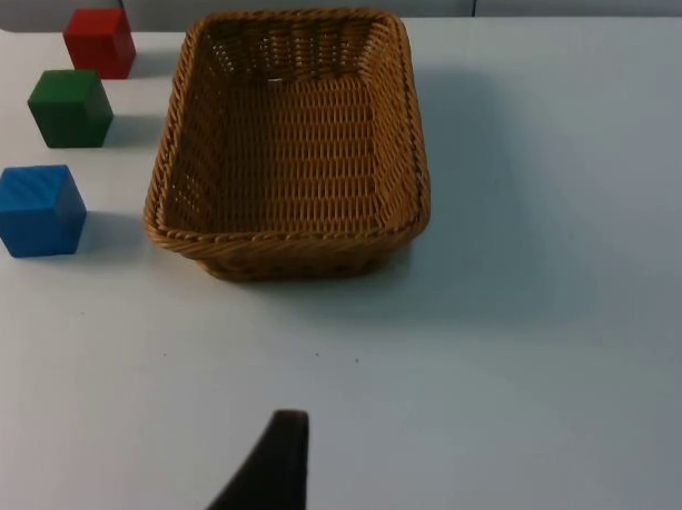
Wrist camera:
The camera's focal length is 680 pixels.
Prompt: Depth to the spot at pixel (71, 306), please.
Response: Roughly 0.498 meters.

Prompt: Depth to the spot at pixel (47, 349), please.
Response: Roughly 0.472 meters.

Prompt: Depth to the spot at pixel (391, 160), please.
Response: Roughly 0.546 meters.

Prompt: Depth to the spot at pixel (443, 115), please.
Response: Roughly 0.640 meters.

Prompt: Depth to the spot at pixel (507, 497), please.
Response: Roughly 0.392 meters.

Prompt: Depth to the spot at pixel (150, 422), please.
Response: Roughly 0.430 meters.

